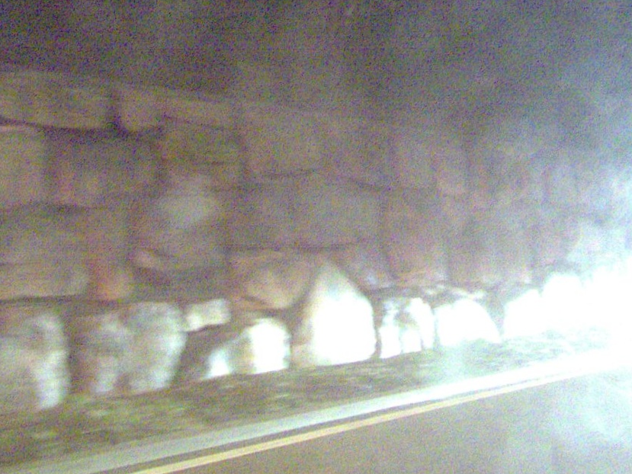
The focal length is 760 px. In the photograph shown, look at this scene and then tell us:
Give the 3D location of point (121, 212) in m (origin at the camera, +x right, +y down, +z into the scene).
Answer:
(-1.59, -0.19, 6.04)

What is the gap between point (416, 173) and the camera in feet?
28.9

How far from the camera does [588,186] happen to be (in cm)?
1167

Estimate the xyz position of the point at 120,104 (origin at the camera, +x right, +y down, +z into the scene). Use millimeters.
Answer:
(-1639, -1065, 6173)

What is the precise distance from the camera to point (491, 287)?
1002 centimetres

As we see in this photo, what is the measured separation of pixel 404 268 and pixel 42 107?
439 cm

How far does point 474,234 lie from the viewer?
9.59m

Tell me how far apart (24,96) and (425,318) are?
5006 millimetres

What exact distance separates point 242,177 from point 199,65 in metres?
5.10

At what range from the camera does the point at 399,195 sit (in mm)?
8557

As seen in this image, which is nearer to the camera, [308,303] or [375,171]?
[308,303]

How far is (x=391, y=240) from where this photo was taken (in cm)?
842

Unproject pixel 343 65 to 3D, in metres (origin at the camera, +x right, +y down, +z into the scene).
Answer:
(0.49, -3.05, 14.03)

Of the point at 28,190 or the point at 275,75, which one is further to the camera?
the point at 275,75

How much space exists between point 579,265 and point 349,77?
587 centimetres

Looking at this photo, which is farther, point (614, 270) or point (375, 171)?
point (614, 270)

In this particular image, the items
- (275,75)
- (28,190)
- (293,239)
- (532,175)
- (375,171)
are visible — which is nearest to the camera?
(28,190)

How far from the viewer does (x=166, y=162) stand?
6.44 metres

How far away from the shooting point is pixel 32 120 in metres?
5.58

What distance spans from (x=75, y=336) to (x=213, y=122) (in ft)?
7.59

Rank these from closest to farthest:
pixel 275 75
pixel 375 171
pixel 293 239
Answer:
pixel 293 239, pixel 375 171, pixel 275 75

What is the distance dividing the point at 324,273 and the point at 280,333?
0.82 metres

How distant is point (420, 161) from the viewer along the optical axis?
8912 millimetres
